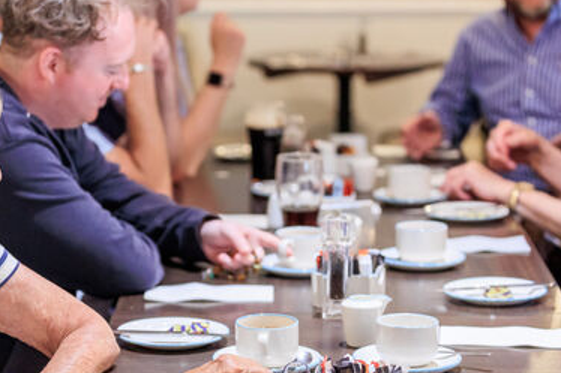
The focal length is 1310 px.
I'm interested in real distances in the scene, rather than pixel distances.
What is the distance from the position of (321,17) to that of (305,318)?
15.1 feet

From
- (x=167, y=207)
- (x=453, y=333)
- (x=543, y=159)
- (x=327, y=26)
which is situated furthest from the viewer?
(x=327, y=26)

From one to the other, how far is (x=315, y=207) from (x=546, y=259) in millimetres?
940

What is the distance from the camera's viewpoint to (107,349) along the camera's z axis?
208cm

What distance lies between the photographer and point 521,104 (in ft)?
15.8

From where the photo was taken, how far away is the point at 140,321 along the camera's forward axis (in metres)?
2.28

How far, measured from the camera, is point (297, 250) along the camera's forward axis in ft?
8.98

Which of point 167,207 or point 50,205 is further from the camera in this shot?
point 167,207

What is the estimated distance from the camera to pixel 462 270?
2742mm

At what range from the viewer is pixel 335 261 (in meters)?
2.32

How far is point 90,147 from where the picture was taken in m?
3.07

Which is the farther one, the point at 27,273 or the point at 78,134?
the point at 78,134

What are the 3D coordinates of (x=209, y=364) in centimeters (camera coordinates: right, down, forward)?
(-10, 26, 187)

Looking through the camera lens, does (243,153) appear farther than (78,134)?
Yes

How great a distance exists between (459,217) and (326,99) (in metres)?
3.78

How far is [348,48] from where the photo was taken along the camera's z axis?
22.3 ft

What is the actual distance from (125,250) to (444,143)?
2.40 metres

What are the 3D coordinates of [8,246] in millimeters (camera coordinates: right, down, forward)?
(-546, 120, 2591)

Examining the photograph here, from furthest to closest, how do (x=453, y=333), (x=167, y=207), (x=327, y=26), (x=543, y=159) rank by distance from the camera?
(x=327, y=26) > (x=543, y=159) > (x=167, y=207) > (x=453, y=333)

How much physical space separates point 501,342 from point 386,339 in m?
0.28

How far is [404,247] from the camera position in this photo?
9.12 ft

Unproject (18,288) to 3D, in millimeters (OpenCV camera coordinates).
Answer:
(-451, 176, 2225)

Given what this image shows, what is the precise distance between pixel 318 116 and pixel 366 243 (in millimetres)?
4044
